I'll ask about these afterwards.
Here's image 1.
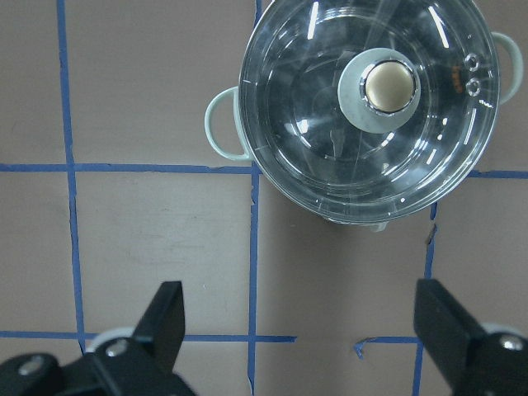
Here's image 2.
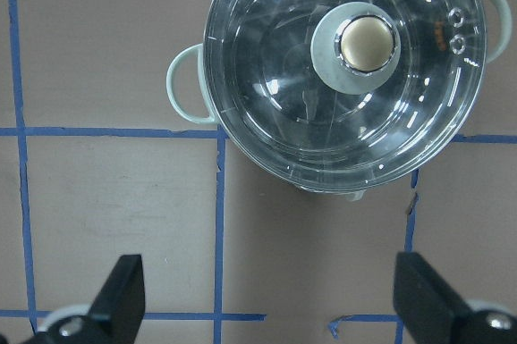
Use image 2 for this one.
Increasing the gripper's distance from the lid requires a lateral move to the left.
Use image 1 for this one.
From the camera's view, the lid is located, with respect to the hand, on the right.
